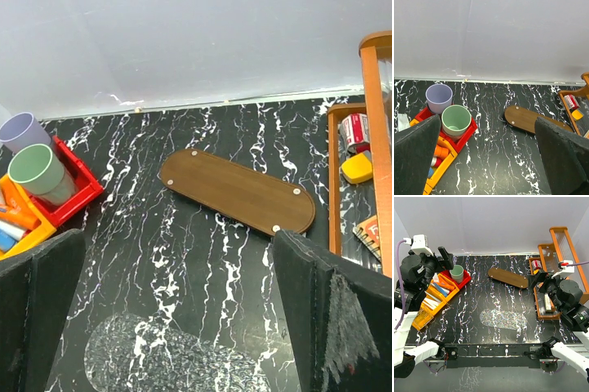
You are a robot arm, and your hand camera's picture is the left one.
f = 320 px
> Who is nearer to the camera, the red can at pixel [355, 131] or the spot at [149, 195]? Answer in a sentence.
Looking at the red can at pixel [355, 131] and the spot at [149, 195], the camera sits closer to the red can at pixel [355, 131].
> Is the spot at [189, 319] nearer to the camera than the spot at [79, 104], or the other way round? Answer in a sentence.
Checking the spot at [79, 104] against the spot at [189, 319], the one with less depth is the spot at [189, 319].
> So which is further, the spot at [24, 99] or the spot at [33, 240]? Answer in a sentence.
Out of the spot at [24, 99] and the spot at [33, 240], the one further from the camera is the spot at [24, 99].
> distance from camera to the spot at [334, 251] (inches)? Answer in a sentence.
From the lens, the spot at [334, 251] is about 17.9in away.
> At what distance from the camera does the spot at [238, 364] appear (inches)? Answer in a sentence.
The depth at the spot at [238, 364] is 17.2in.
